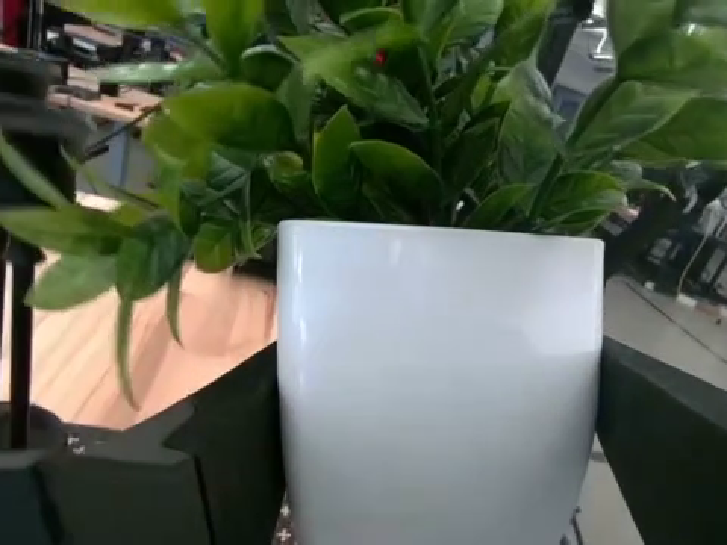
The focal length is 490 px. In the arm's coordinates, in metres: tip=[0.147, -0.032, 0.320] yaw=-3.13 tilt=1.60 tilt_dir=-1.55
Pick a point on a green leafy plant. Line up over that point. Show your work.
Green leafy plant: at (452, 156)
Spot straight below the gripper: (449, 363)
Offset right in the image ≈ -0.016 m
Offset up in the image ≈ -0.002 m
Image right, in the arm's axes = (cos(yaw), sin(yaw)) = (cos(-3.13), sin(-3.13)) = (-1.000, -0.012)
Image up, in the arm's axes = (-sin(yaw), cos(yaw)) = (0.012, -1.000)
Move = offset right × image right + offset up × image up = -0.016 × (-1.000, -0.012) + (-0.002) × (0.012, -1.000) = (0.016, 0.002) m
Goal = tip + move = (0.147, -0.032) + (0.016, 0.002) = (0.163, -0.030) m
Distance to move = √(0.016² + 0.002²) = 0.016 m
Lined up already (within 0.02 m)? 0.016 < 0.02, so yes
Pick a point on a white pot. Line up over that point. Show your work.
White pot: at (441, 318)
Spot straight below the gripper: (449, 363)
Offset right in the image ≈ -0.011 m
Offset up in the image ≈ -0.026 m, after correcting for the viewing angle (in raw pixels, the point is above the landing spot)
Image right, in the arm's axes = (cos(yaw), sin(yaw)) = (cos(-3.13), sin(-3.13)) = (-1.000, -0.012)
Image up, in the arm's axes = (-sin(yaw), cos(yaw)) = (0.012, -1.000)
Move = offset right × image right + offset up × image up = -0.011 × (-1.000, -0.012) + (-0.026) × (0.012, -1.000) = (0.011, 0.026) m
Goal = tip + move = (0.147, -0.032) + (0.011, 0.026) = (0.158, -0.006) m
Distance to move = √(0.011² + 0.026²) = 0.028 m
Lined up already (within 0.02 m)? 0.028 ≥ 0.02, so no
